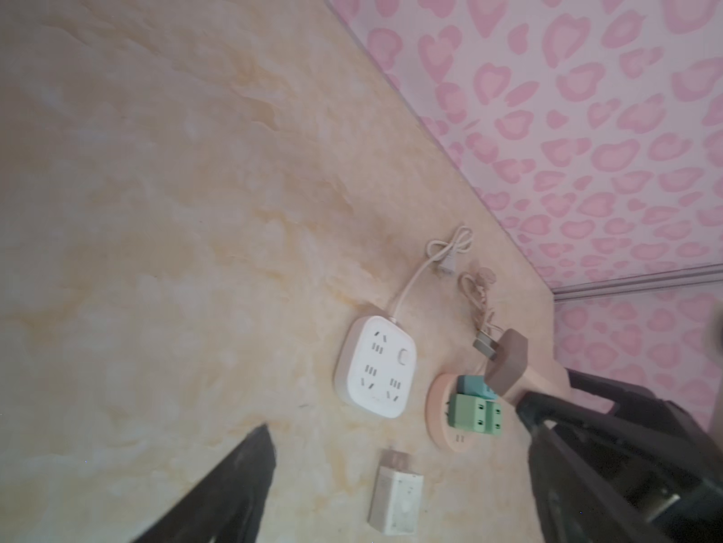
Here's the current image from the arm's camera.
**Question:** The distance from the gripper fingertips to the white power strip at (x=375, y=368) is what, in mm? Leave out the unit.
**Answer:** 264

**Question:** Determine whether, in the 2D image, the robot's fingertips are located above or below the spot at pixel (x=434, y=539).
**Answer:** above

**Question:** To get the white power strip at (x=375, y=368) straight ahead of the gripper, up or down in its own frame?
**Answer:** down

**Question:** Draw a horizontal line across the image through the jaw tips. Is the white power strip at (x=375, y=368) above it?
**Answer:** yes

